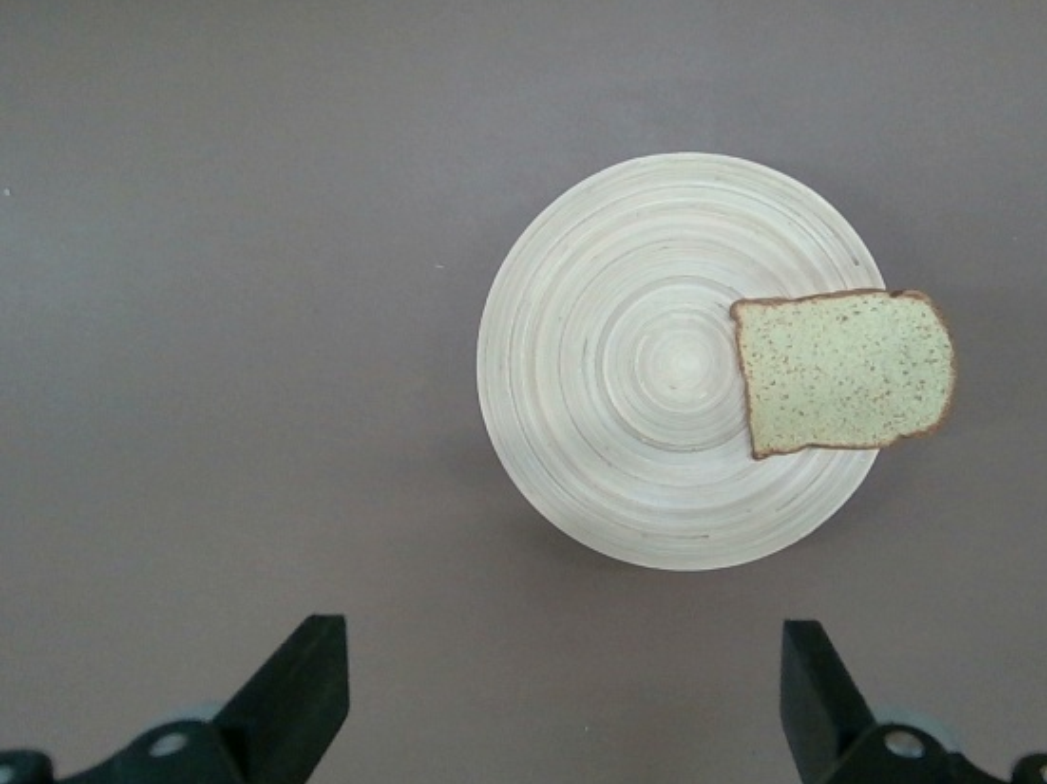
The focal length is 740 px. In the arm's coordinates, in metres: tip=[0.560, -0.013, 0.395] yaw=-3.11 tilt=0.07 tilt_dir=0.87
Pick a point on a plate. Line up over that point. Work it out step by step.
Plate: pixel (610, 384)
Spot straight below the gripper: (624, 366)
Gap right in the picture: about -0.010 m
Gap up in the picture: about -0.013 m
Picture right, in the arm's axes = (cos(yaw), sin(yaw)) = (cos(-3.11), sin(-3.11)) = (-1.000, -0.032)
Picture up, in the arm's axes = (-sin(yaw), cos(yaw)) = (0.032, -1.000)
Move = gap right * picture right + gap up * picture up = -0.010 * (-1.000, -0.032) + (-0.013) * (0.032, -1.000) = (0.010, 0.013) m
New position = tip + move = (0.560, -0.013) + (0.010, 0.013) = (0.570, 0.000) m
Length of the move = sqrt(0.010^2 + 0.013^2) = 0.016 m
Lined up already (within 0.02 m)? 0.016 < 0.02, so yes
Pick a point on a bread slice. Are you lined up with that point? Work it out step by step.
Bread slice: pixel (850, 367)
Spot straight below the gripper: (624, 366)
Gap right in the picture: about 0.154 m
Gap up in the picture: about 0.004 m
Picture right, in the arm's axes = (cos(yaw), sin(yaw)) = (cos(-3.11), sin(-3.11)) = (-1.000, -0.032)
Picture up, in the arm's axes = (-sin(yaw), cos(yaw)) = (0.032, -1.000)
Move = gap right * picture right + gap up * picture up = 0.154 * (-1.000, -0.032) + 0.004 * (0.032, -1.000) = (-0.154, -0.009) m
New position = tip + move = (0.560, -0.013) + (-0.154, -0.009) = (0.406, -0.022) m
Length of the move = sqrt((-0.154)^2 + (-0.009)^2) = 0.154 m
Lined up (within 0.02 m)? 0.154 >= 0.02, so no
